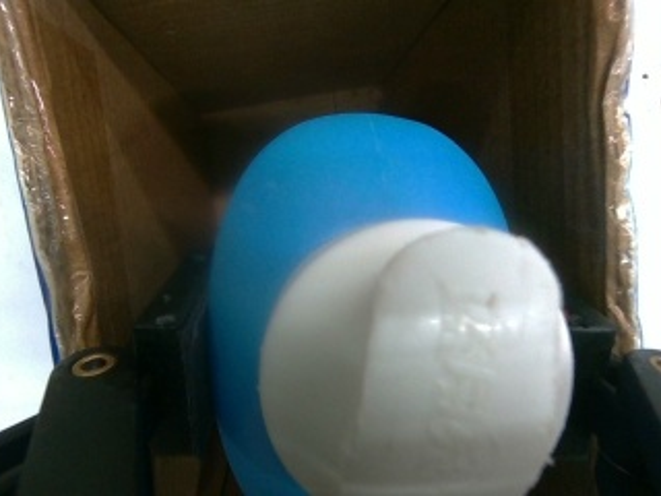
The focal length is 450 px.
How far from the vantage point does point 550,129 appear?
9.2cm

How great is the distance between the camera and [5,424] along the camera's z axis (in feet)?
0.793

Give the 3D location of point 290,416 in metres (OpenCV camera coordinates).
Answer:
(-0.006, 0.023, 0.061)

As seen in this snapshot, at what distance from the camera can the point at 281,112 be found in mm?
227

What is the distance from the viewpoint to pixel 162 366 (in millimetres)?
68

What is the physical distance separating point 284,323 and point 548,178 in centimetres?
6.6

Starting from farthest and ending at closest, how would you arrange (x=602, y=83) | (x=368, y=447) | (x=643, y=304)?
(x=643, y=304)
(x=602, y=83)
(x=368, y=447)

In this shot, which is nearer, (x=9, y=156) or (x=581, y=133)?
(x=581, y=133)

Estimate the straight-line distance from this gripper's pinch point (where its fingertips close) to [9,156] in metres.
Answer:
0.214

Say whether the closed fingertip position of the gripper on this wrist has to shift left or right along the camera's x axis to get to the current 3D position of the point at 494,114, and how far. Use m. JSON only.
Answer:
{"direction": "right", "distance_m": 0.037}

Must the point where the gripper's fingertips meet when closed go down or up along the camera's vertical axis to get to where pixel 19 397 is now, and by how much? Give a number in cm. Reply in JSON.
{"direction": "down", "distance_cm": 7.6}

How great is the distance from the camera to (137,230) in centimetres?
8.9

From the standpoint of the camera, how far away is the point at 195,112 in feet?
0.667

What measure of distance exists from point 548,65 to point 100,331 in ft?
0.314

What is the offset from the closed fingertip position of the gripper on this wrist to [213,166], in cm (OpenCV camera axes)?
(-6.4, -4.9, 11.3)

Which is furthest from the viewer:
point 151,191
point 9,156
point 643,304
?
point 643,304

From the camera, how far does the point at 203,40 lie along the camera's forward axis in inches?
4.97

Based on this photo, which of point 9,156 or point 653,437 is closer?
point 653,437

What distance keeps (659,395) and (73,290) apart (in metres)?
0.092

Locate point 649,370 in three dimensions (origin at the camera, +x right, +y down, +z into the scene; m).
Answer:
(0.047, 0.018, 0.069)

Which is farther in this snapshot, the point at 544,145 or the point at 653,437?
the point at 544,145

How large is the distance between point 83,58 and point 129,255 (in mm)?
41

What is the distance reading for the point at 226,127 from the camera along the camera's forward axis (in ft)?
0.744

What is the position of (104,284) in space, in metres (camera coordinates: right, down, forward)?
(-0.037, 0.006, 0.071)

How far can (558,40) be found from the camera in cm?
8.7

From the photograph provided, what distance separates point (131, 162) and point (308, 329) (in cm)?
7.4
